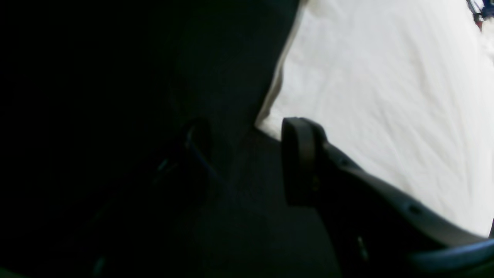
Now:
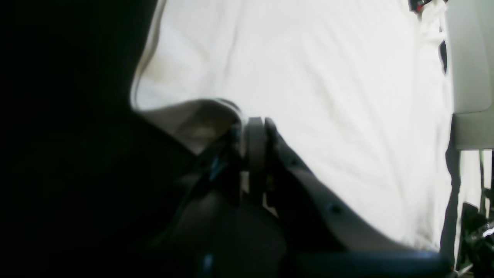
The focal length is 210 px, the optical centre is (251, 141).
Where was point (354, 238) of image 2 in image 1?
on the gripper
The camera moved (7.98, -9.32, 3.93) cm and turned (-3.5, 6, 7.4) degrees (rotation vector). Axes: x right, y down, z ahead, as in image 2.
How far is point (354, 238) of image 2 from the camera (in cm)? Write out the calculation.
In image 1: it moves with the camera, so can't triangulate
Depth by eye ≈ 5.5 cm
